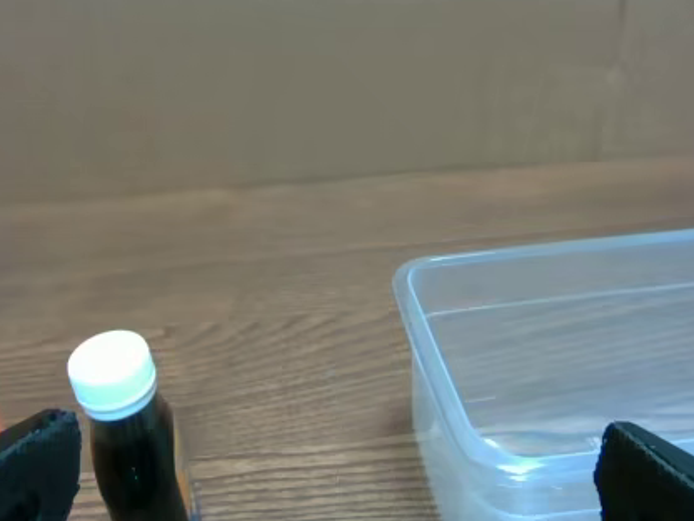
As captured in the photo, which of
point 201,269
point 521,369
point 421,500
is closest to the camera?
point 421,500

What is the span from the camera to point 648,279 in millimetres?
308

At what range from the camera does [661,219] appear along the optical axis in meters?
0.515

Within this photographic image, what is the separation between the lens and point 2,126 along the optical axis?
0.555 meters

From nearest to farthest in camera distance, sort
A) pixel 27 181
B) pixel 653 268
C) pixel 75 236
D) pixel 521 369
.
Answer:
pixel 653 268 → pixel 521 369 → pixel 75 236 → pixel 27 181

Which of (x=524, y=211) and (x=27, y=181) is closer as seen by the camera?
(x=524, y=211)

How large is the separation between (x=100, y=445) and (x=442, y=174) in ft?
1.641

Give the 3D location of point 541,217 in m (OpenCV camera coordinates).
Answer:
(0.187, -0.041, 0.523)

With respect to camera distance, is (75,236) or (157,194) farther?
(157,194)

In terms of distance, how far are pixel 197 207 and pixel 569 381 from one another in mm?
400

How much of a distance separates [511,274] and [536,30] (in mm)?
390

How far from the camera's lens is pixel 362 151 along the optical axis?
0.610 metres

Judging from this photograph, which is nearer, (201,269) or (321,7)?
(201,269)

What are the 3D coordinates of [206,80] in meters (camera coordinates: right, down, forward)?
(-0.147, -0.186, 0.555)

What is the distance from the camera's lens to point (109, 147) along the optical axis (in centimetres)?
57.7

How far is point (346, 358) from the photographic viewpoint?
0.363 meters

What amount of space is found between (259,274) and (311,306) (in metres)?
0.065

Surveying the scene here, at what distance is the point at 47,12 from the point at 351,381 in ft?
1.505

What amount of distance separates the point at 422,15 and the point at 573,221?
0.255 m

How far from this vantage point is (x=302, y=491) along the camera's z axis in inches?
10.96

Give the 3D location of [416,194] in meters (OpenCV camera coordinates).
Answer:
(0.073, -0.070, 0.578)

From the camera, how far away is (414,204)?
0.558 m

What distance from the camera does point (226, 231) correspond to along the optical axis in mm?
522
